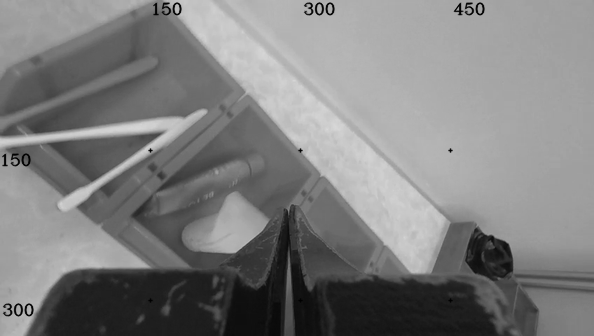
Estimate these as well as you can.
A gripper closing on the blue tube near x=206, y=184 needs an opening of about 2.7 cm.
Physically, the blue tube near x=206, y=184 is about 14.0 cm in length.
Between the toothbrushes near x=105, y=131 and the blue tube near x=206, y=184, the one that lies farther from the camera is the blue tube.
